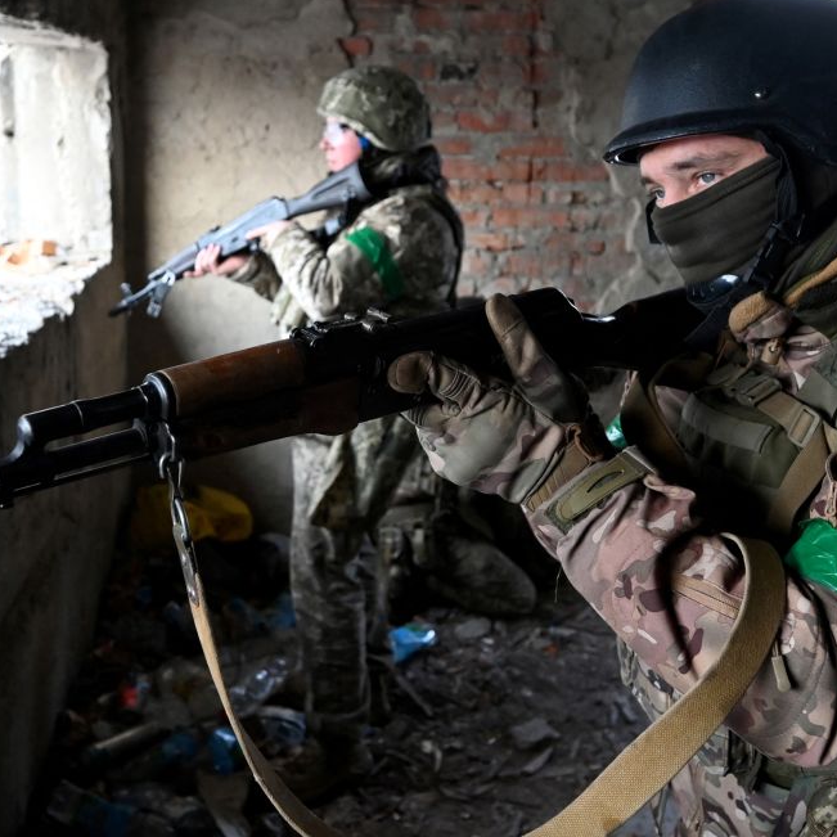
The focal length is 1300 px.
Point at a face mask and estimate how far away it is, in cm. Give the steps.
Position in the image: (719, 223)
Opposite edges: (671, 261), (782, 169)
Span in pixels = sqrt((782 - 671)**2 + (261 - 169)**2) = 144 px
Real span ~ 11.8 cm
Distance = focal length * real span / span in pixels = 1300 * 11.8 / 144 = 106.5 cm
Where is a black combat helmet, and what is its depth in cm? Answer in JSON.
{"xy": [772, 81], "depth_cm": 104.4}
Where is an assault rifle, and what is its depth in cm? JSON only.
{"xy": [167, 421], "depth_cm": 95.3}
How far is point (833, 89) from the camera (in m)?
1.028
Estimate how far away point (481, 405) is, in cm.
103.2
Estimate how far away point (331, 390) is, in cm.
103.4
